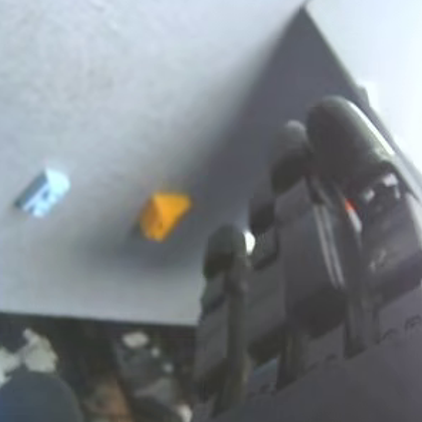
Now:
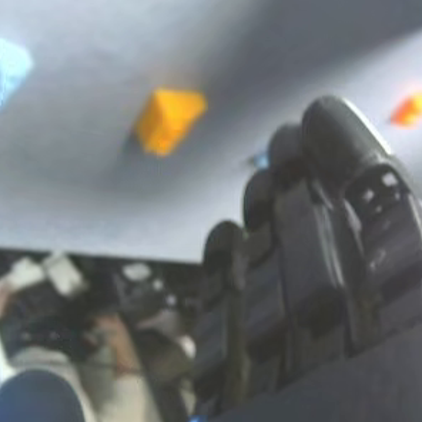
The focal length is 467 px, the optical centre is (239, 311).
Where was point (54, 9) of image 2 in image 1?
[87, 151]
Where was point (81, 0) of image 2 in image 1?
[104, 145]
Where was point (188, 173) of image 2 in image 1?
[179, 252]
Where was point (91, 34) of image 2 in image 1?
[110, 164]
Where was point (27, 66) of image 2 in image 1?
[66, 186]
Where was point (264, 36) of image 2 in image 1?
[230, 158]
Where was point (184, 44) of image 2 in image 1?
[173, 166]
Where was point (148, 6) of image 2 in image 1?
[148, 146]
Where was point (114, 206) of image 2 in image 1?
[121, 278]
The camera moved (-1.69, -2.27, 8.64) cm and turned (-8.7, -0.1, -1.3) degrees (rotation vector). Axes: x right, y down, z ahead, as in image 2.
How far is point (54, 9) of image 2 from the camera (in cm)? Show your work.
Same point in image 1: (87, 151)
Lens distortion: small
Without the rotation = (87, 151) rotated by (8.7, 0.1, 1.3) degrees = (82, 63)
Disparity in y = 63 − 9 = 54 px
Pixels from centre = 63 − 311 = -248 px
Depth = (focal length × move down − pixels from centre × move ahead) / disparity = (467 × (-2.27) − (-248) × 8.64) / 54 = (-1060.09 − (-2142.72)) / 54 = 1082.63 / 54 = 20.0 cm
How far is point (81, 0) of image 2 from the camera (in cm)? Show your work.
Same point in image 1: (104, 145)
Lens distortion: small
Without the rotation = (104, 145) rotated by (8.7, 0.1, 1.3) degrees = (100, 57)
Disparity in y = 57 − 0 = 57 px
Pixels from centre = 57 − 311 = -254 px
Depth = (focal length × move down − pixels from centre × move ahead) / disparity = (467 × (-2.27) − (-254) × 8.64) / 57 = (-1060.09 − (-2194.56)) / 57 = 1134.47 / 57 = 19.9 cm
